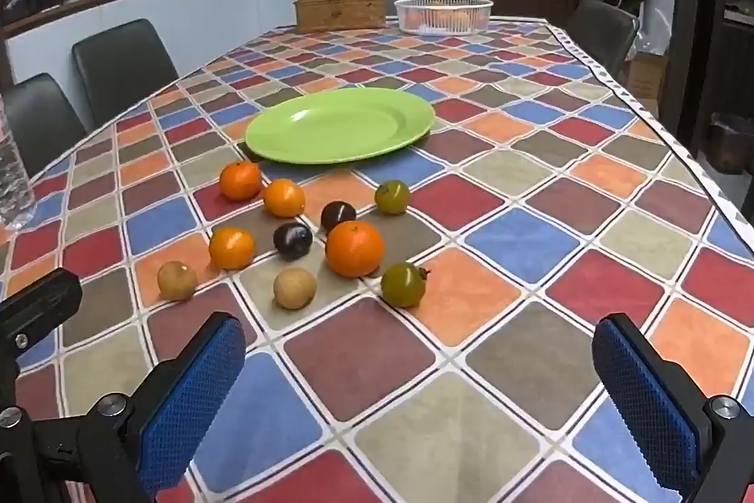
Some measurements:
Operator: With respect to the camera, is the green fruit at 403,281 moved farther or closer when it's brought to the wicker box at 337,10?
Robot: farther
Operator: To place the green plate at 364,122 at the green fruit at 403,281, would a person move it down or up in the picture?
Robot: down
Operator: Answer farther or closer: relative to the camera, which way must the green fruit at 403,281 move to reach the green plate at 364,122?
Robot: farther
Operator: Does the green fruit at 403,281 have a width larger than 0.04 metres? (Y/N)
Robot: N
Operator: With respect to the image's vertical axis, is the green fruit at 403,281 displaced down or up from the wicker box at 337,10?
Robot: down
